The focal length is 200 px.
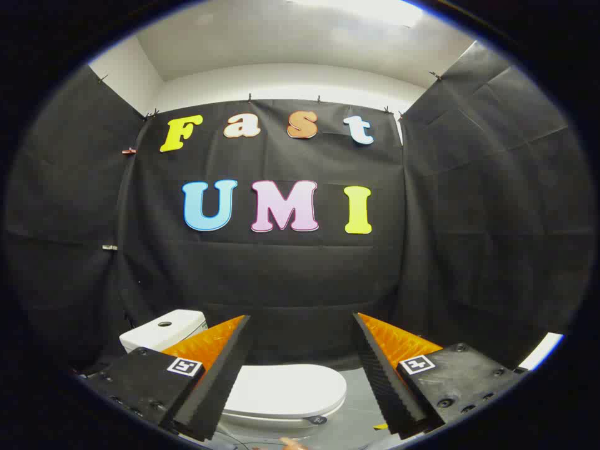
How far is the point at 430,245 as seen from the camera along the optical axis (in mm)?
979

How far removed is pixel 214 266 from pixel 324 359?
88.4 cm

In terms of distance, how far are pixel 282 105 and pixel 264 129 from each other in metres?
0.365

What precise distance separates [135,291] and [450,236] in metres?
1.743

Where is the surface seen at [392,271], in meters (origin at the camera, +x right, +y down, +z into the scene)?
(0.543, 0.310, 1.092)

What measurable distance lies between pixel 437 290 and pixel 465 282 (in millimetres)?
189

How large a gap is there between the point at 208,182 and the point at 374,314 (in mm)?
1295

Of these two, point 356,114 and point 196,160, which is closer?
point 196,160

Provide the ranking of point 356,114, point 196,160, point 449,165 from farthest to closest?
point 356,114
point 196,160
point 449,165

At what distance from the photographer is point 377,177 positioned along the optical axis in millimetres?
1220

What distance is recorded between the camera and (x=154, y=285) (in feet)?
2.854

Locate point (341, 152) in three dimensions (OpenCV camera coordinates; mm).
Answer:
(268, -542, 1245)

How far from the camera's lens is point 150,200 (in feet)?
3.112

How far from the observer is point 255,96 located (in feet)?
4.503

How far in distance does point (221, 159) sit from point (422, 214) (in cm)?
126.1

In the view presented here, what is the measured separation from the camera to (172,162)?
3.454 ft

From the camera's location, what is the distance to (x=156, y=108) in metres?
1.260

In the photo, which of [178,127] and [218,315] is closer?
[218,315]

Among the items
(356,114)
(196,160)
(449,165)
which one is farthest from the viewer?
(356,114)

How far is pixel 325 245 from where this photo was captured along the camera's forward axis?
105.2 centimetres

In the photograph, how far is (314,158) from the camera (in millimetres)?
1200

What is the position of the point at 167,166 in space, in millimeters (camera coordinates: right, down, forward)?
(-822, -427, 1040)

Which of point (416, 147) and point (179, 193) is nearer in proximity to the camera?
point (179, 193)
